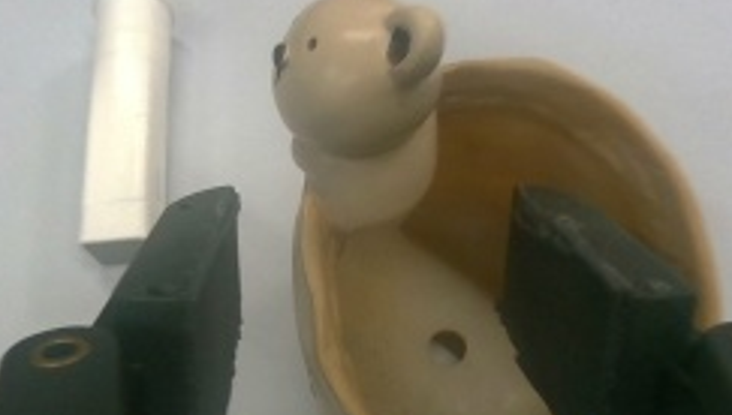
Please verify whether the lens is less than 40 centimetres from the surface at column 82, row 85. Yes.
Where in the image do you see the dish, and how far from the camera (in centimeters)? column 414, row 335, 17.6 centimetres
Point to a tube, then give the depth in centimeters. column 128, row 115, 18.7 centimetres
